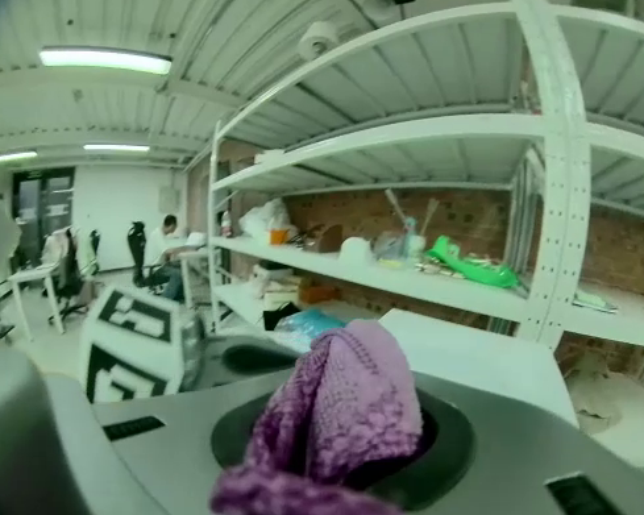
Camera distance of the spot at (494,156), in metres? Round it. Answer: About 0.49 m
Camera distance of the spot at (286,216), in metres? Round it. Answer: About 1.62 m
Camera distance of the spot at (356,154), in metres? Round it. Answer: About 0.75 m
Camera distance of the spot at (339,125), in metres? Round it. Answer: About 1.27 m
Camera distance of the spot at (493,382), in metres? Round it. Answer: About 0.16 m
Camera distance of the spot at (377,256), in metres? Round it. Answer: About 0.75 m
